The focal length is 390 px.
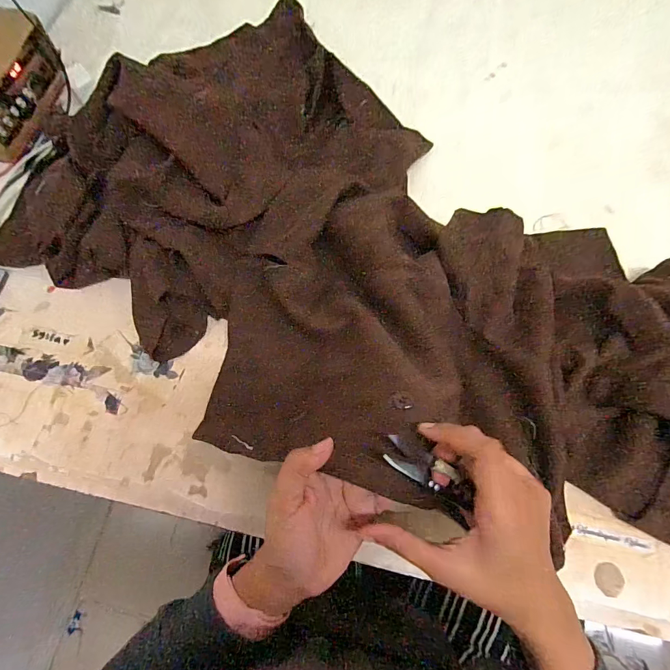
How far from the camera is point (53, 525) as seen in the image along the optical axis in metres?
0.837

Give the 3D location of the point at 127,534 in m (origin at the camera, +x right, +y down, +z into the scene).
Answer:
(-0.594, 0.571, 1.022)

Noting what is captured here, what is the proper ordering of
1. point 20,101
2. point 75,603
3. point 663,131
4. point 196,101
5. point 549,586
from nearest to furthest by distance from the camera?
point 549,586
point 196,101
point 20,101
point 663,131
point 75,603

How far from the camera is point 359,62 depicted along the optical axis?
1.971 ft

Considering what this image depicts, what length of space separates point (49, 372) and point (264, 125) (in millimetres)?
372

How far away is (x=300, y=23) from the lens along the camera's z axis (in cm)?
59.6

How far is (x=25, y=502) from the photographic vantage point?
76.8 cm

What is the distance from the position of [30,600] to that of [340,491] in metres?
0.970

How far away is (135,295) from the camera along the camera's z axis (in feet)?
1.378

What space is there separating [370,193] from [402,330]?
6.25 inches

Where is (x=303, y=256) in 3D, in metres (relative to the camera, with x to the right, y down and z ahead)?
(-0.035, -0.077, 0.410)

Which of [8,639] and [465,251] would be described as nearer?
[465,251]

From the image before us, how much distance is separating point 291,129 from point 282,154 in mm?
43

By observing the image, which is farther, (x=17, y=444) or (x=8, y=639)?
(x=8, y=639)

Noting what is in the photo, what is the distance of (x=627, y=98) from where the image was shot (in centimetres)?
60.5

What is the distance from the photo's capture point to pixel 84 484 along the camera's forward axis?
1.163 feet

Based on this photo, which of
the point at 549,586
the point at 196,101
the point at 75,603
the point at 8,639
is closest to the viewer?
the point at 549,586

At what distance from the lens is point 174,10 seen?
0.682 metres

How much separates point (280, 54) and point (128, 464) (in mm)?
536

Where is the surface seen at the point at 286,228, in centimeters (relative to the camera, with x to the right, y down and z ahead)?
(-5.3, -10.7, 42.4)

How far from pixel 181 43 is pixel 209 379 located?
0.564 metres

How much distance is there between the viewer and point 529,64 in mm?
629

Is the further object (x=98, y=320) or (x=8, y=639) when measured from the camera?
(x=8, y=639)
